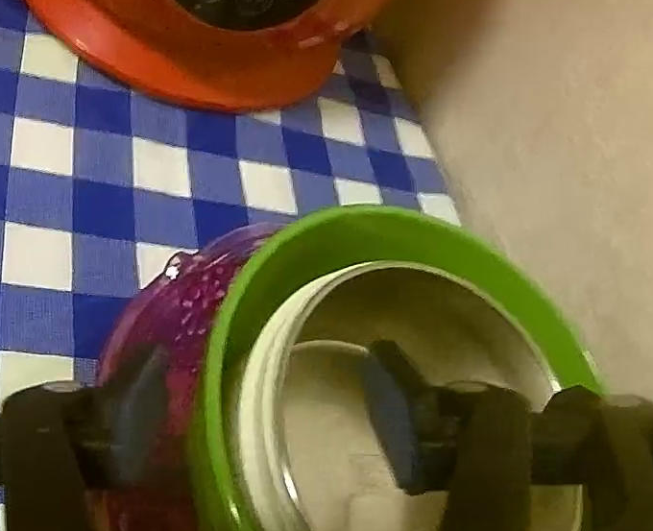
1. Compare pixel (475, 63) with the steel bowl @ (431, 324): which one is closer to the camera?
the steel bowl @ (431, 324)
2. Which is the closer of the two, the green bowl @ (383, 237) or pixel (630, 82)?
the green bowl @ (383, 237)
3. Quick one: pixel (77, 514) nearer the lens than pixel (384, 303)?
yes
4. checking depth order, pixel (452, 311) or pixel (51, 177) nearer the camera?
pixel (452, 311)
